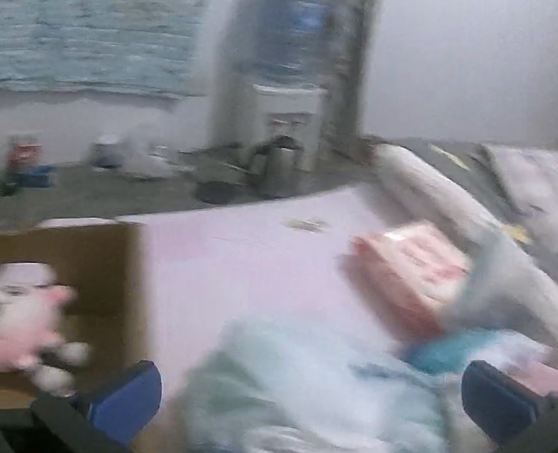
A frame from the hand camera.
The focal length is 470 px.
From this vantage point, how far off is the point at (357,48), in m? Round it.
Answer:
1.73 m.
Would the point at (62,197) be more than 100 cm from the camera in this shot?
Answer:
Yes.
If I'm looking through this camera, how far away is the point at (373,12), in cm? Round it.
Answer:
167 cm.
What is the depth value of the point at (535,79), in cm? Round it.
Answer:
224 cm.
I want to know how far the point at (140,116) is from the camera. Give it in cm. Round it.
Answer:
175 cm.
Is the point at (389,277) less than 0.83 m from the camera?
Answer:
Yes.
